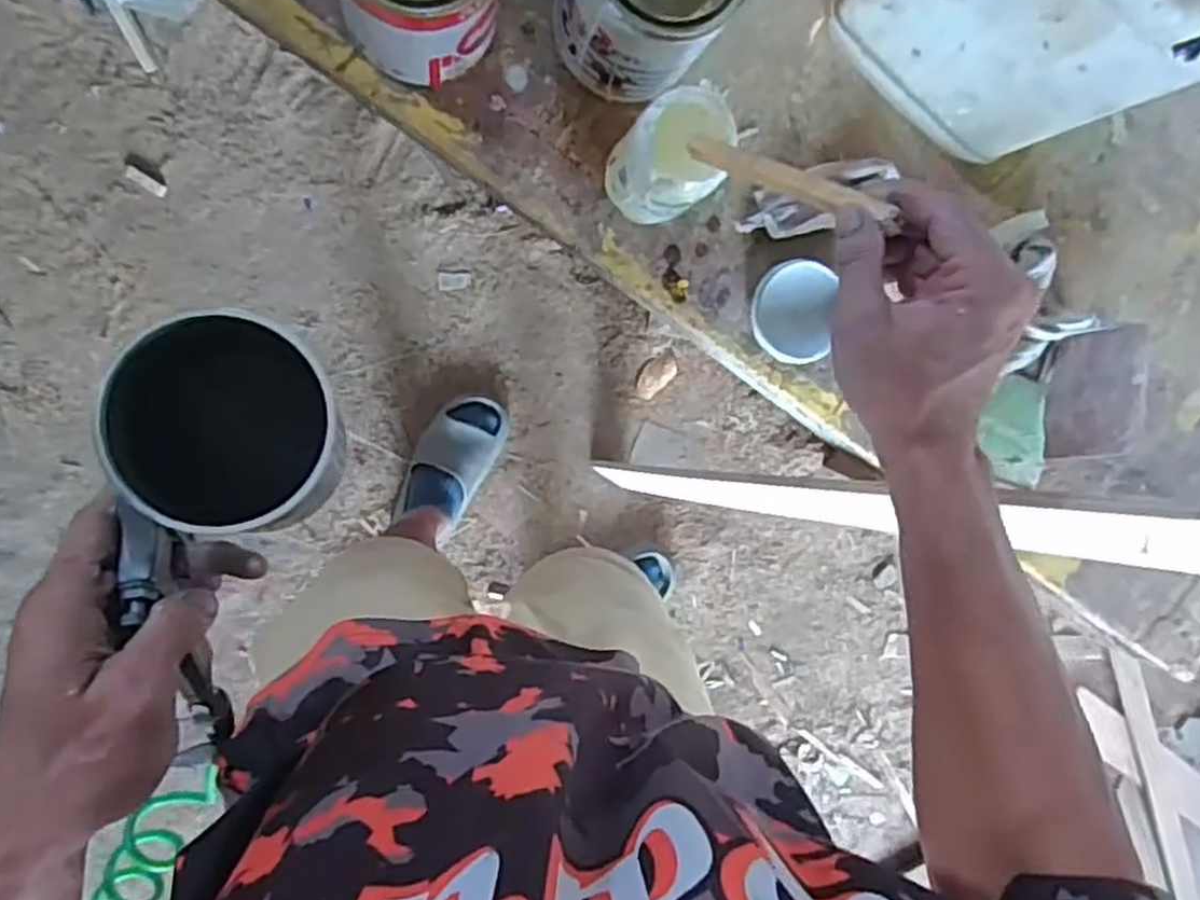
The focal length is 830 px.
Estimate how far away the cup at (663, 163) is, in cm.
57.8
